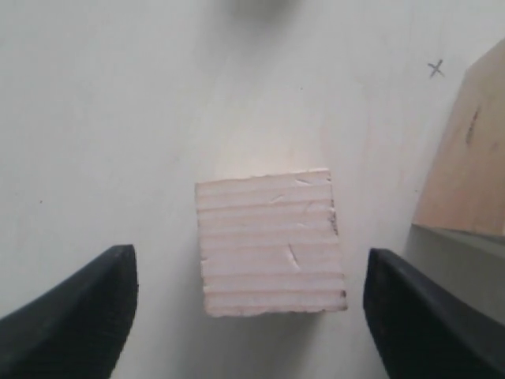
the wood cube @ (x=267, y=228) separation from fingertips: 2 cm
